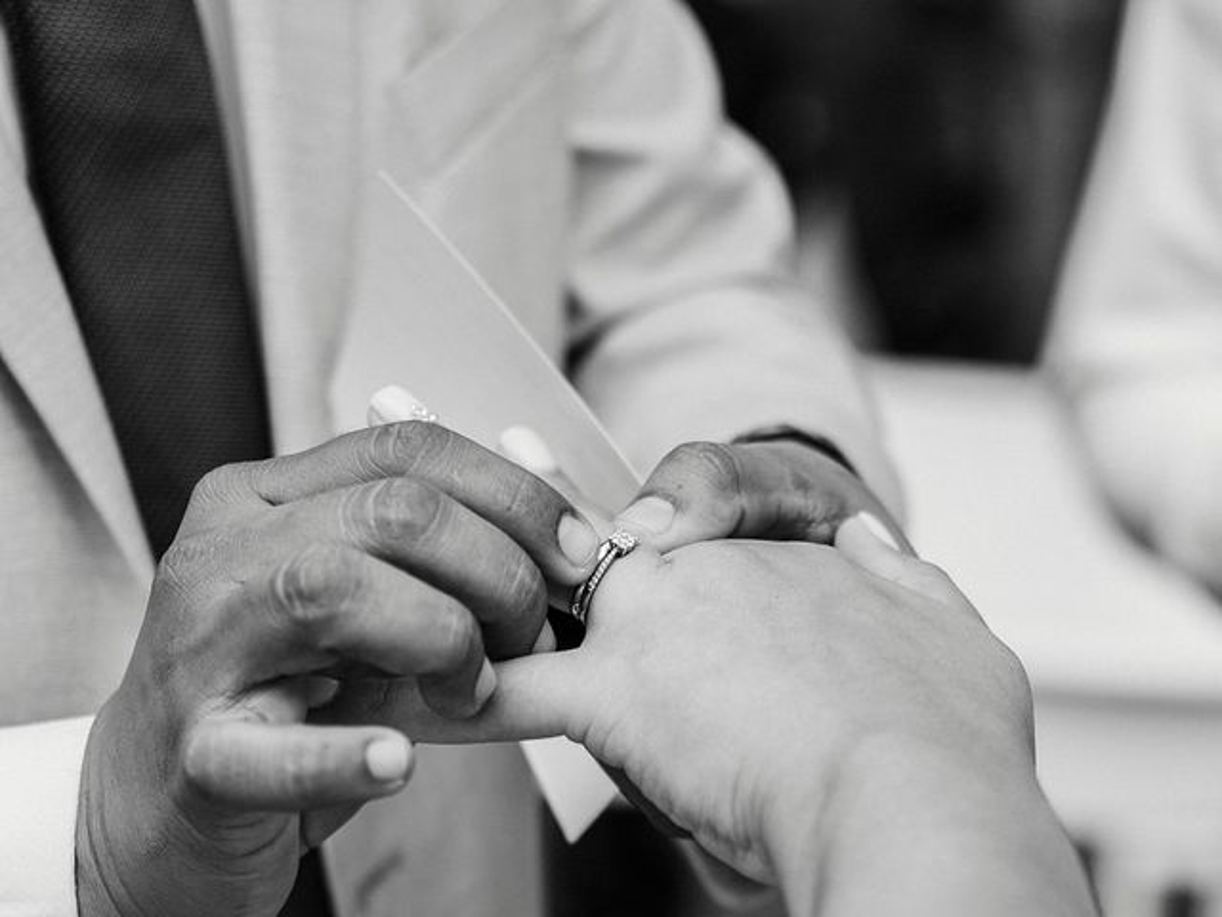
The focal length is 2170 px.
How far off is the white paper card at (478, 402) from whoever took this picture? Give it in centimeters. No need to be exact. 59 cm
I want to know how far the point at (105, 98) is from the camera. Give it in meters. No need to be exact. 0.57 m
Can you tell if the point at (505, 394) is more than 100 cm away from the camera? Nope
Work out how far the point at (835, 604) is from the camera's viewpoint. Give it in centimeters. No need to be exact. 54 cm
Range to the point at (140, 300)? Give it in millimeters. 582 mm
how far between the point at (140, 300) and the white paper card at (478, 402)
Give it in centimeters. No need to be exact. 9 cm
